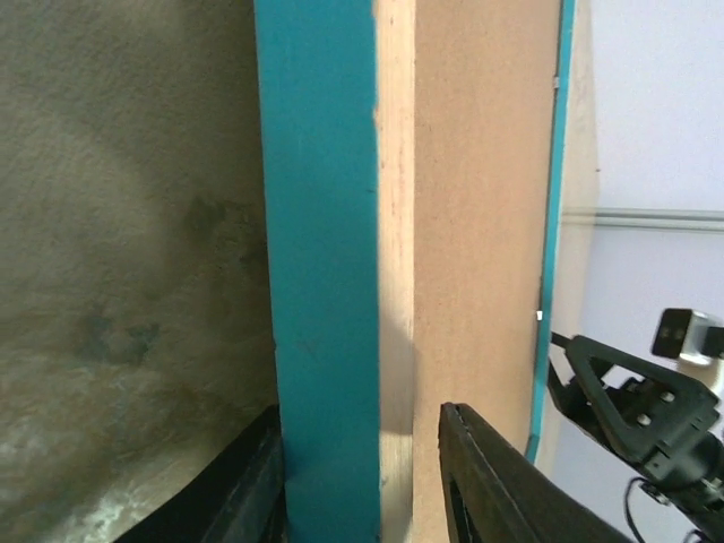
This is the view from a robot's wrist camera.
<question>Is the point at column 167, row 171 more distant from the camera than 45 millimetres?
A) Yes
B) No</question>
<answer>A</answer>
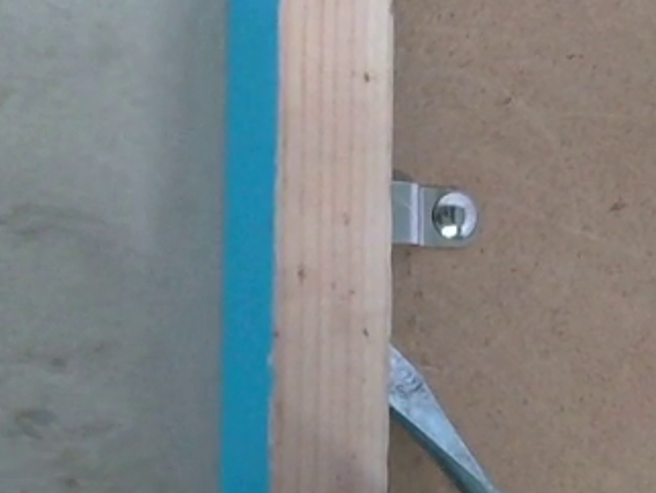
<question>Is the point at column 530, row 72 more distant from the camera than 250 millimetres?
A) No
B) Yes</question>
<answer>A</answer>
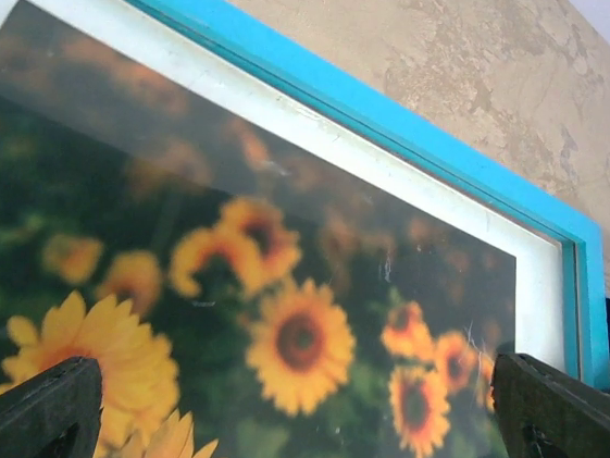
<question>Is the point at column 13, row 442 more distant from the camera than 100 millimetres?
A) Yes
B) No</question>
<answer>B</answer>
